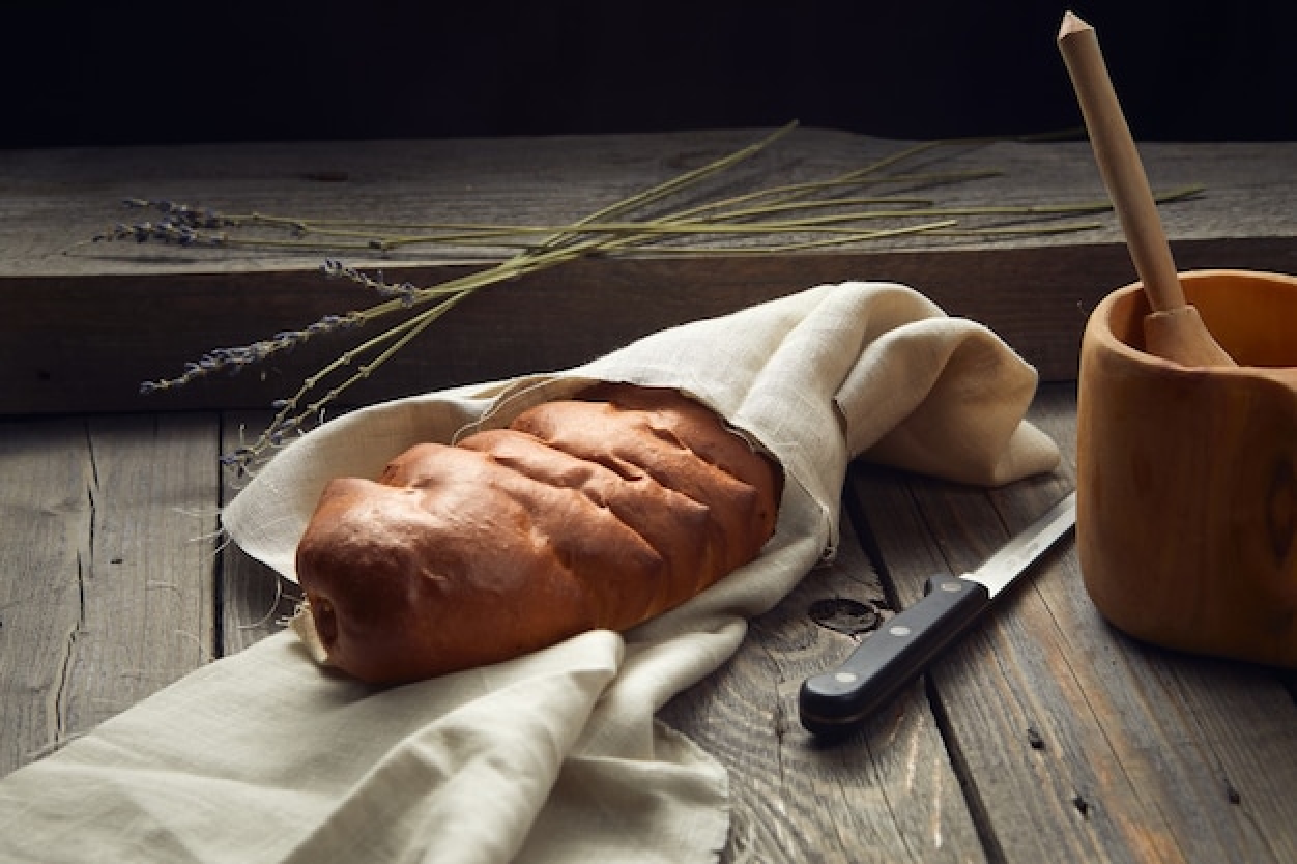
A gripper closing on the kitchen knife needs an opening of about 0.023 metres.
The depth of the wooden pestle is 1.148 metres.
